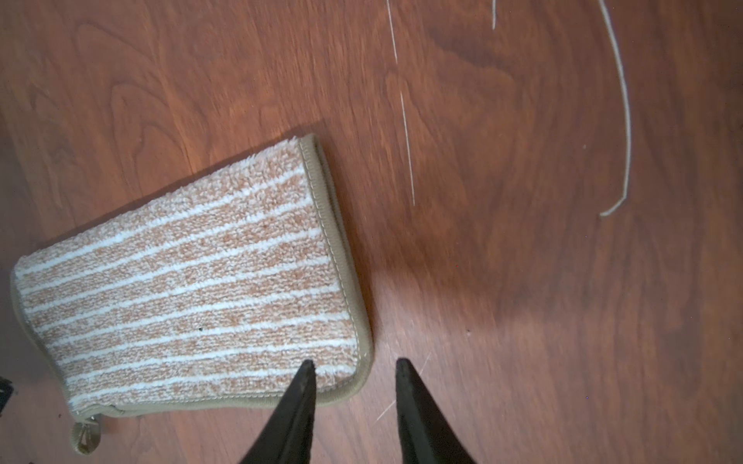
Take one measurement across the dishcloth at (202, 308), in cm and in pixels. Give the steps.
Real size: about 12.9 cm
Edges: (155, 199), (245, 406)
Size in pixels = sqrt((245 - 155)^2 + (406 - 199)^2) = 226 px
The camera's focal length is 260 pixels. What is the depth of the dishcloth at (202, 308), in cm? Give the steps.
Depth = focal length * real size / size in pixels = 260 * 12.9 / 226 = 14.8 cm
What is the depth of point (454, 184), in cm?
11.5
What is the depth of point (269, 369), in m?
0.151
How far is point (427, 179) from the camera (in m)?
0.118
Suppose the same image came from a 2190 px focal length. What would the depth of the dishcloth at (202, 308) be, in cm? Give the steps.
Depth = focal length * real size / size in pixels = 2190 * 12.9 / 226 = 125.0 cm
